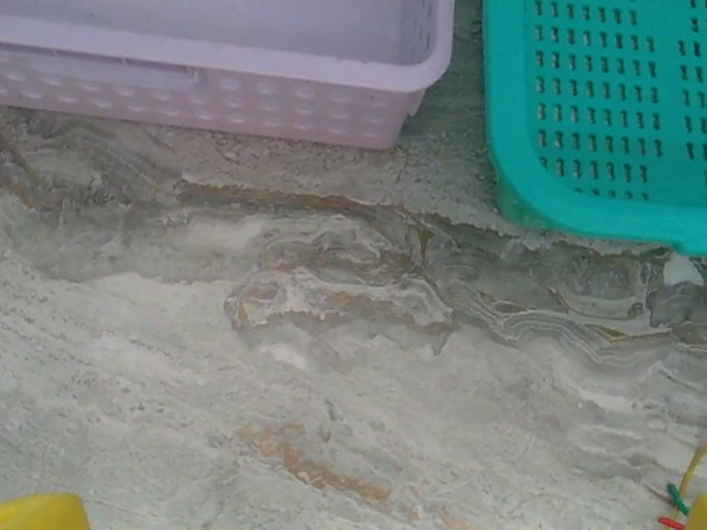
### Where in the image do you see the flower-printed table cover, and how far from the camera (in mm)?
No flower-printed table cover in view, so I can't say.

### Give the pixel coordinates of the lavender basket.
x=187, y=84

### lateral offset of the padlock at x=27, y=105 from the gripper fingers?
I can't find the padlock in this picture.

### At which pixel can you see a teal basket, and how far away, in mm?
x=674, y=91, 316 mm

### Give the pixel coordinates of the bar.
I can't spot any bar.

